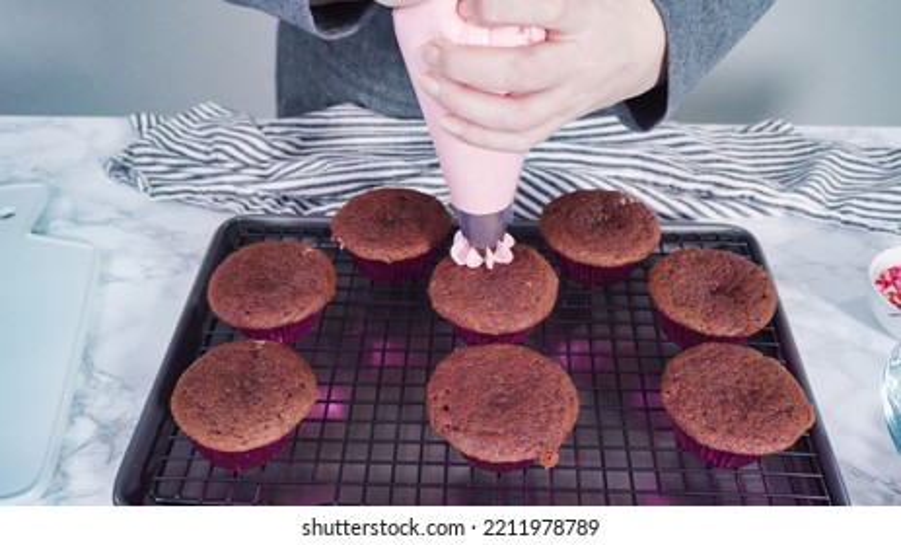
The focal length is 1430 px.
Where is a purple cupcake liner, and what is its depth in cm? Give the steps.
Position in the image: (244, 456)
Edge pixels: (203, 456), (287, 444)
Span in pixels = √((287 - 203)² + (456 - 444)²) = 85 px
True span ≈ 4.0 cm
Depth = focal length · true span / span in pixels = 1430 · 4.0 / 85 = 67.3 cm
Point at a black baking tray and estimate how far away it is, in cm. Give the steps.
Position in the image: (399, 433)
Edge pixels: (148, 398), (820, 427)
Span in pixels = √((820 - 148)² + (427 - 398)²) = 673 px
True span ≈ 32.6 cm
Depth = focal length · true span / span in pixels = 1430 · 32.6 / 673 = 69.3 cm
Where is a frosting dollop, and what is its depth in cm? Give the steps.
Position in the image: (483, 255)
Edge pixels: (450, 252), (512, 254)
Span in pixels = √((512 - 450)² + (254 - 252)²) = 62 px
True span ≈ 3.2 cm
Depth = focal length · true span / span in pixels = 1430 · 3.2 / 62 = 73.8 cm
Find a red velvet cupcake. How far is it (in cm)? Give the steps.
Position in the image: (732, 403)
Edge pixels: (660, 382), (810, 427)
Span in pixels = √((810 - 660)² + (427 - 382)²) = 157 px
True span ≈ 7.5 cm
Depth = focal length · true span / span in pixels = 1430 · 7.5 / 157 = 68.3 cm
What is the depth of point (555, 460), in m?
0.667
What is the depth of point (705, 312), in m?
0.734
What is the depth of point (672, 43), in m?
0.695
